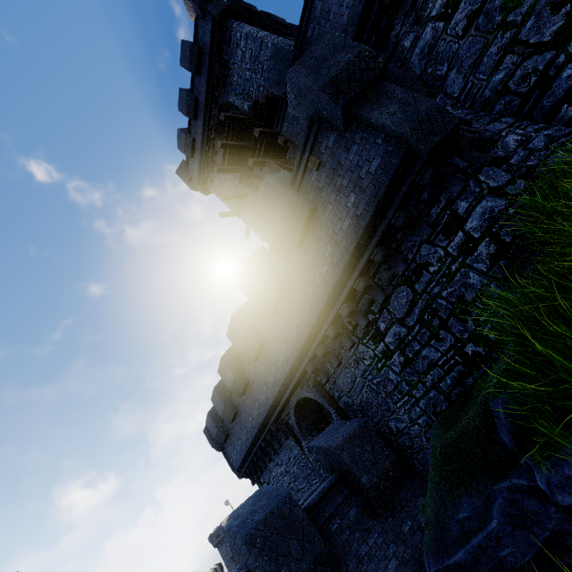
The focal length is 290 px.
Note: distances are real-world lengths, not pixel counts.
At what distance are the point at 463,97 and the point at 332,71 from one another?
12.7 ft

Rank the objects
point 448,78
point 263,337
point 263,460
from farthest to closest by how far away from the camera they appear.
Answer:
point 263,460
point 263,337
point 448,78

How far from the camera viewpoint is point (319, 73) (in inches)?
245

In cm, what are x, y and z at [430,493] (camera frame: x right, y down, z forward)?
(251, 362, 498)

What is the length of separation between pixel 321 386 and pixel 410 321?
14.7 ft

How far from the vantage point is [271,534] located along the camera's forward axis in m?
5.83

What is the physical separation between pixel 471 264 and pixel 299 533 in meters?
6.59

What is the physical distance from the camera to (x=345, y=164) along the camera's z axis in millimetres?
6812

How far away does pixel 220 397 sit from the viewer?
1547 centimetres

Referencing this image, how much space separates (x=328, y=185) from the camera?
7320mm

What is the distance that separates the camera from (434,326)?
6723mm

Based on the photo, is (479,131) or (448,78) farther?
(448,78)

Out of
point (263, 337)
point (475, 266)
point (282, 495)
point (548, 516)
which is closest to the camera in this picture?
point (548, 516)

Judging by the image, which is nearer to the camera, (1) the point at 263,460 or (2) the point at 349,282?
(2) the point at 349,282

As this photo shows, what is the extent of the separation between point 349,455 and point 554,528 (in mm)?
4965

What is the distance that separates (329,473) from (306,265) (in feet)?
19.5

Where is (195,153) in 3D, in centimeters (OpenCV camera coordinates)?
(-653, -956, 2059)

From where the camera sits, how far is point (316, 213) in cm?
784

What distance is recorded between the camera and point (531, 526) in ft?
10.3

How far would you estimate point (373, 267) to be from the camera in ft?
24.7

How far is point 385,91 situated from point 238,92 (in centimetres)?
1338

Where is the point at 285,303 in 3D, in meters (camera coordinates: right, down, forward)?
(-0.02, 0.60, 9.89)

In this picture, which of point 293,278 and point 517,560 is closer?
point 517,560
